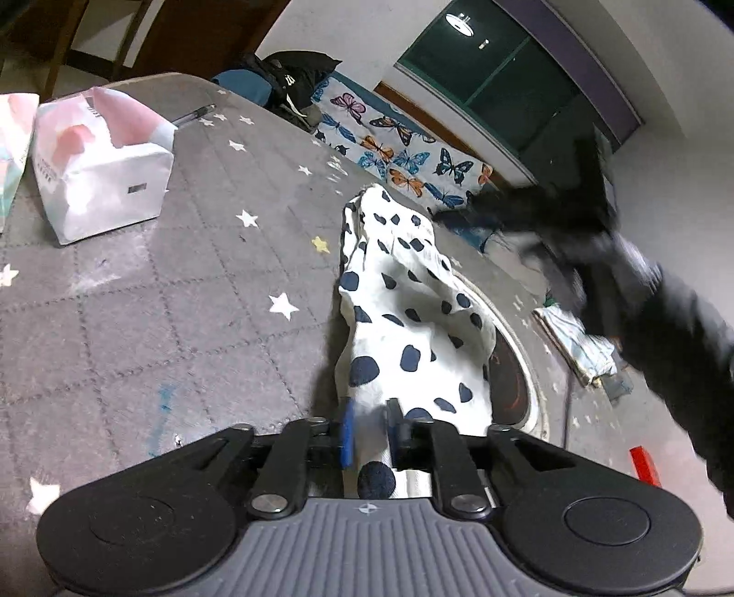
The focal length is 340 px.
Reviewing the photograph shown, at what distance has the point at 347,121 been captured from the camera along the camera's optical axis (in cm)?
164.9

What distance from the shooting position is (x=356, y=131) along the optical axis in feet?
5.487

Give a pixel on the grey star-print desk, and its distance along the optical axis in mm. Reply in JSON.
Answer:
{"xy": [183, 285], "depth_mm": 214}

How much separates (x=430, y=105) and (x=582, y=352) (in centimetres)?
231.2

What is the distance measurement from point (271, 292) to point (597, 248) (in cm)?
26.5

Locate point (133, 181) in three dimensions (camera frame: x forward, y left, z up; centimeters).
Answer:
(19.0, 17.1, 10.3)

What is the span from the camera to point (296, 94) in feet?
4.369

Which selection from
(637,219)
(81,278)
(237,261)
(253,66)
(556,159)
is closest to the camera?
(81,278)

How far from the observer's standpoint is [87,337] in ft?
0.481

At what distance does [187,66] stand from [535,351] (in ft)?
8.745

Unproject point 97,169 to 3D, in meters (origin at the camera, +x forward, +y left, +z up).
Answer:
(0.154, 0.178, 0.101)

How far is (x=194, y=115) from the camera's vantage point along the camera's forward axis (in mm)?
378

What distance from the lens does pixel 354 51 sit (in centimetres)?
159.1

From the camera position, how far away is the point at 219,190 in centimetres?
30.8

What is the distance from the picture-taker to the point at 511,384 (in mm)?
425

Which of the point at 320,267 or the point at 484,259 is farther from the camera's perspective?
the point at 484,259

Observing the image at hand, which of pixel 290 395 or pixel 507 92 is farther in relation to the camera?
pixel 507 92

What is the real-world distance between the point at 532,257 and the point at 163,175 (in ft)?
1.016
